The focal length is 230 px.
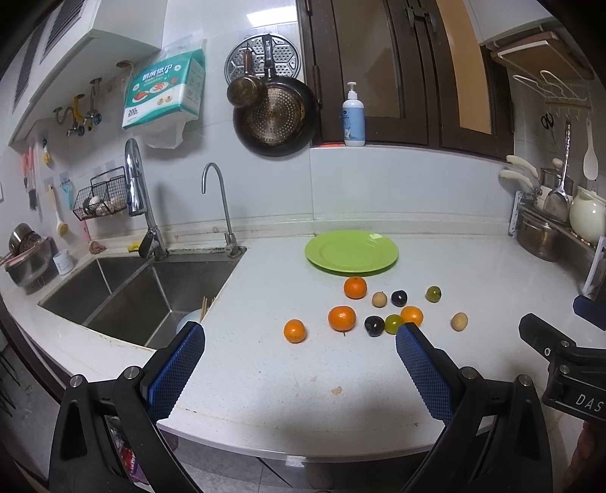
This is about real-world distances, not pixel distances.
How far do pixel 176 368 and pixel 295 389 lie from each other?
21.0 cm

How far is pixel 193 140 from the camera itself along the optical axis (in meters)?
0.569

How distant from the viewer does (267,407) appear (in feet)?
0.730

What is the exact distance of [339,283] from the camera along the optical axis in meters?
0.440

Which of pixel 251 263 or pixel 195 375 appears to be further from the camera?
pixel 251 263

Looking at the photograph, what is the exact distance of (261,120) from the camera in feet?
1.638

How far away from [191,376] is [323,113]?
0.682 m

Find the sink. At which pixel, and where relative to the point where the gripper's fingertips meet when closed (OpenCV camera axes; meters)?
(132, 296), offset (-0.487, 0.079, 0.413)

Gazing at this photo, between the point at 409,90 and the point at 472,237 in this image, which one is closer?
the point at 409,90

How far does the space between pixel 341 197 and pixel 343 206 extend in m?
0.028

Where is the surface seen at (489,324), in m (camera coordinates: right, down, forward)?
(0.315, 0.112, 0.281)

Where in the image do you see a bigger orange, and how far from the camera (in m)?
(341, 317), 0.309 m

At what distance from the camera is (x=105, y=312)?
0.430 metres

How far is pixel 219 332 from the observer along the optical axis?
34.0 centimetres

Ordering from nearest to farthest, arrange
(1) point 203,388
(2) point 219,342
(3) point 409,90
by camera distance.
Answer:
(1) point 203,388, (2) point 219,342, (3) point 409,90

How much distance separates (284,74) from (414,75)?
0.390 metres

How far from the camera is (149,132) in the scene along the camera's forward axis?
490mm

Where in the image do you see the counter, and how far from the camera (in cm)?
(264, 379), 25.9 cm

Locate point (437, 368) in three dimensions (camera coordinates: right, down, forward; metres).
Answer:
(0.050, 0.040, 0.067)

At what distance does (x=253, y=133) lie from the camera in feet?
1.706

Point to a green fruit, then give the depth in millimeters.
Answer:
(393,324), 301 millimeters

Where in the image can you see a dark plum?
(374,325)

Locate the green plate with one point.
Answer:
[351,251]
